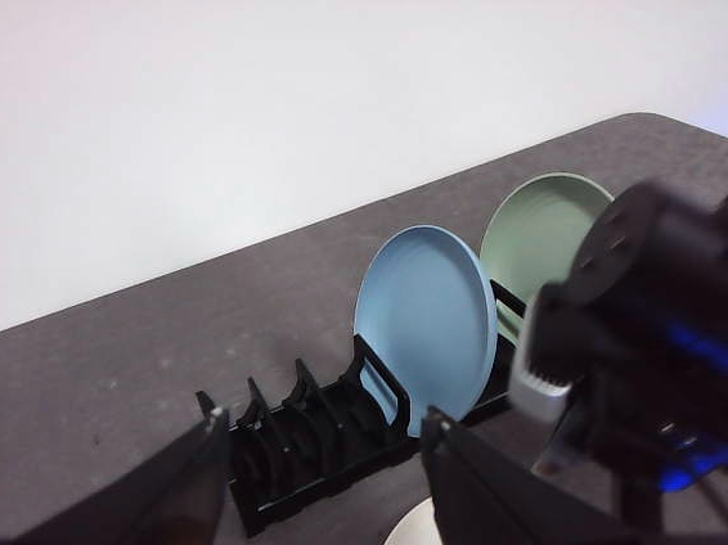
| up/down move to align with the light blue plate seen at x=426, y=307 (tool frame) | 12.6 cm down. |
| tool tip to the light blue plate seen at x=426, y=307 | 44.8 cm. |
